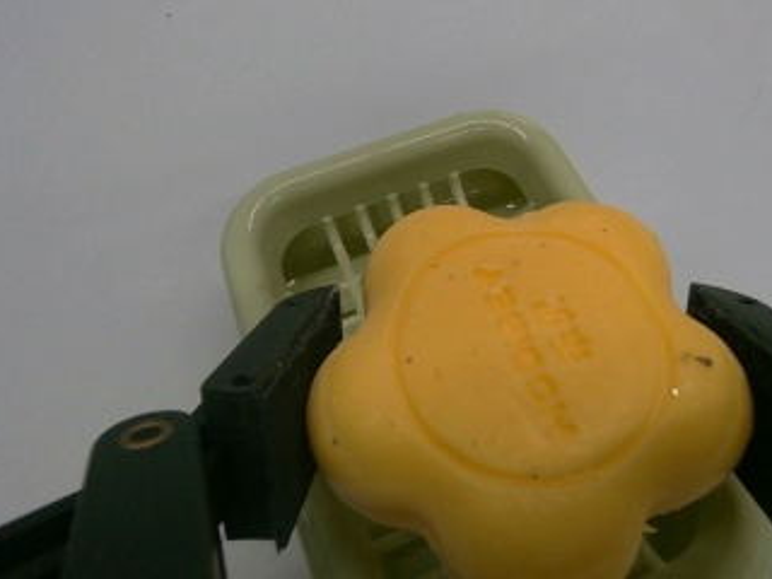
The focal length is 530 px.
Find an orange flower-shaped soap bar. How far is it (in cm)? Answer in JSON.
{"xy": [531, 416], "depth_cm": 6.3}
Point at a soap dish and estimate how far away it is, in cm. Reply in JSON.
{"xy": [481, 160], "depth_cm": 13.8}
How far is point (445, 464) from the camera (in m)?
0.062
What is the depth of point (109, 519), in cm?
5.2
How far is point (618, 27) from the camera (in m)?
0.193
